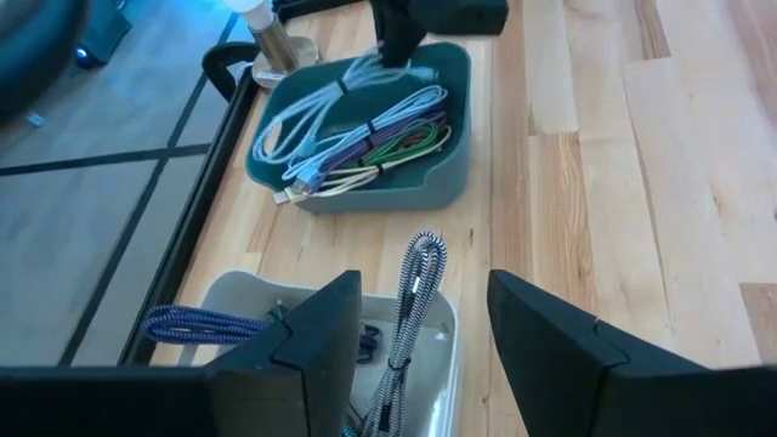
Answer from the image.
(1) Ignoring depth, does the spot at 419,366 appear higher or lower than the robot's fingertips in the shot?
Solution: Lower
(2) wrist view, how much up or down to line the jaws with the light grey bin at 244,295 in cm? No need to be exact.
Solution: 11 down
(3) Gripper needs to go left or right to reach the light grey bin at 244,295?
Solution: left
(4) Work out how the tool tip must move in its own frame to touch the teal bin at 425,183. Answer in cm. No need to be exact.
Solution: 2 right / 2 down / 20 forward
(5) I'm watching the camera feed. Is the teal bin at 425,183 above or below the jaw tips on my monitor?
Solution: Above
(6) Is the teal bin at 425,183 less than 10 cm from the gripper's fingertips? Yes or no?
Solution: No
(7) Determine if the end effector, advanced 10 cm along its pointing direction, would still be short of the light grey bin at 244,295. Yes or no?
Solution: Yes
